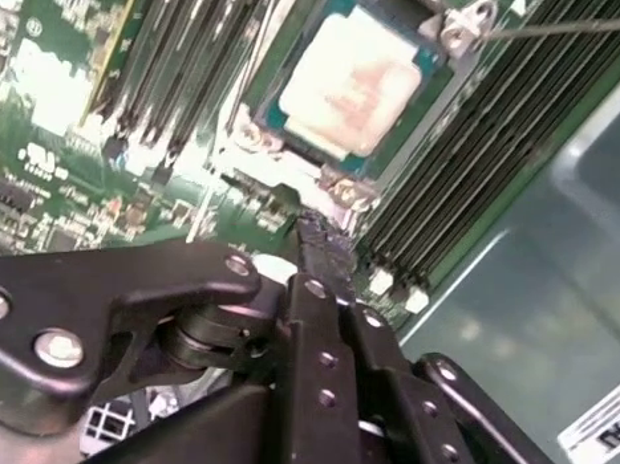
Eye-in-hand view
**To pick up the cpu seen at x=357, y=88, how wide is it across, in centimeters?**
Probably around 4.3 cm.

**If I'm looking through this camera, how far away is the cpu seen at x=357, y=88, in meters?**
Around 0.196 m.

